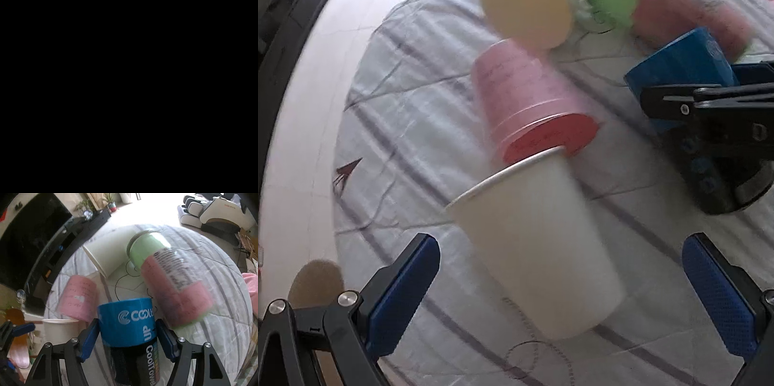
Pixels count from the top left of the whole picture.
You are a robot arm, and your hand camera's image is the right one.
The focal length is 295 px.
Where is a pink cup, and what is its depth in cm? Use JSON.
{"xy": [528, 105], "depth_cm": 14.8}
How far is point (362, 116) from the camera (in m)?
0.198
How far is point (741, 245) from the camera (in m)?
0.186
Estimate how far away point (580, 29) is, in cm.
23.2
